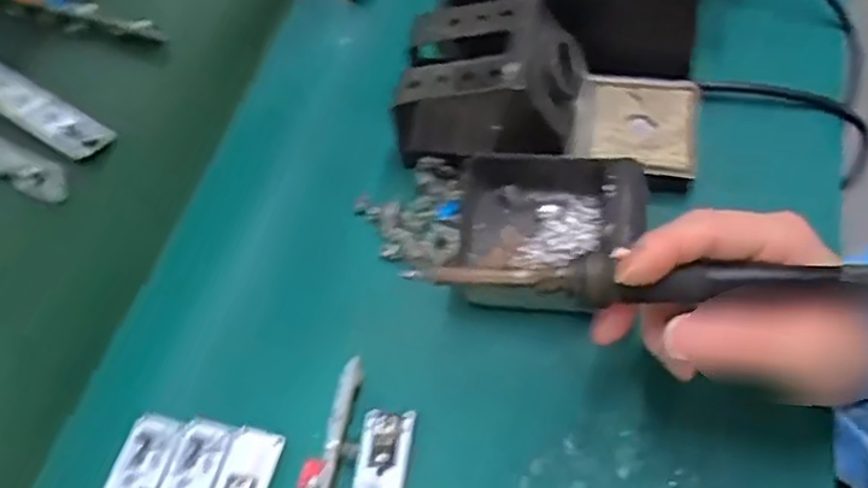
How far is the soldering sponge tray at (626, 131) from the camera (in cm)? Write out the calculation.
Opposite edges: (572, 130), (696, 129)
Actual size ~ 6.9 cm
Apparent size = sqrt((696 - 572)**2 + (130 - 129)**2) = 124 px
Focal length ~ 800 px
Depth = focal length * actual size / apparent size = 800 * 6.9 / 124 = 44.5 cm
